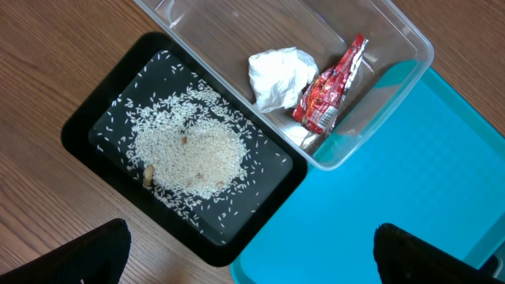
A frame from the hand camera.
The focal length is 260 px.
- fingers-to-black tray at (218, 252) vertical offset, gripper frame: 22.2 cm down
- the red wrapper at (316, 110) distance along gripper axis: 25.3 cm
- gripper advance to level with the black tray at (218, 252): 18.3 cm
- the black tray at (218, 252) sideways distance from gripper: 4.9 cm left
- lateral move to align with the red wrapper at (316, 110): 8.4 cm right
